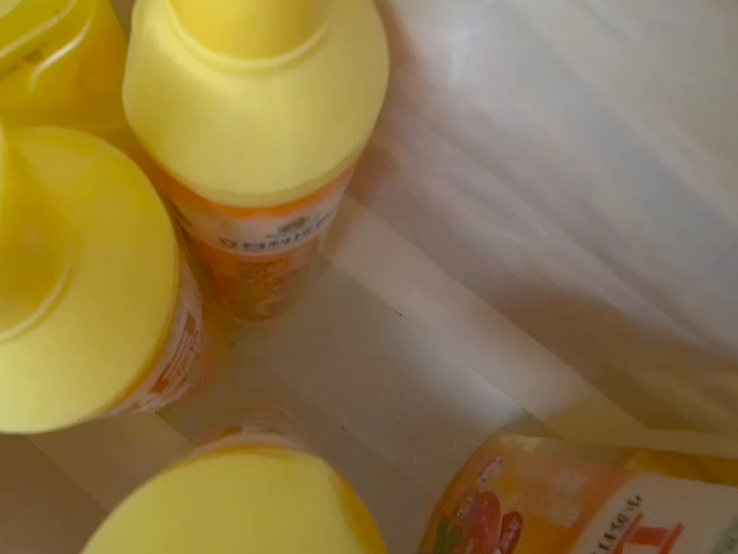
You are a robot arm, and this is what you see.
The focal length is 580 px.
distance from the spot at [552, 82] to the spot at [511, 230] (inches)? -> 2.8 inches
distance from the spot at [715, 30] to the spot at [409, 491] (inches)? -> 9.6 inches
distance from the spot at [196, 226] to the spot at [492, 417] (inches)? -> 8.5 inches
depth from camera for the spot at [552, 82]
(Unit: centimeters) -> 11.2 centimeters
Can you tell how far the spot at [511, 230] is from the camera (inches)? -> 7.1 inches
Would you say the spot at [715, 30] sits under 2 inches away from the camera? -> no
